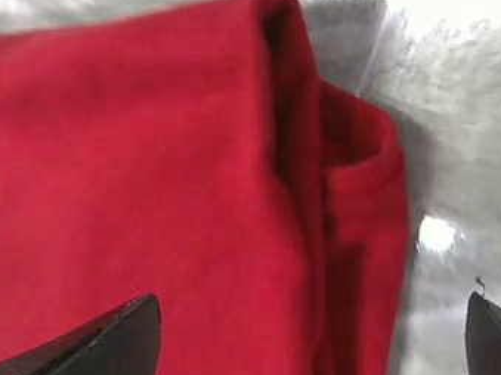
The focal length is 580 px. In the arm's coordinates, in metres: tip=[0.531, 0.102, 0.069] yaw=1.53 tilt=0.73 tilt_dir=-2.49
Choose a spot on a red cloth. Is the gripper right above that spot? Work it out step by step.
Red cloth: pixel (173, 155)
Spot straight below the gripper: (373, 263)
Error right in the picture ≈ -0.062 m
Error up in the picture ≈ 0.030 m
Picture right, in the arm's axes = (cos(yaw), sin(yaw)) = (cos(1.53), sin(1.53)) = (0.041, 0.999)
Picture up, in the arm's axes = (-sin(yaw), cos(yaw)) = (-0.999, 0.041)
Move = error right × picture right + error up × picture up = -0.062 × (0.041, 0.999) + 0.030 × (-0.999, 0.041) = (-0.033, -0.061) m
Target = tip + move = (0.531, 0.102) + (-0.033, -0.061) = (0.498, 0.041) m
Length of the move = √((-0.033)² + (-0.061)²) = 0.069 m
Lined up (within 0.02 m)? 0.069 ≥ 0.02, so no
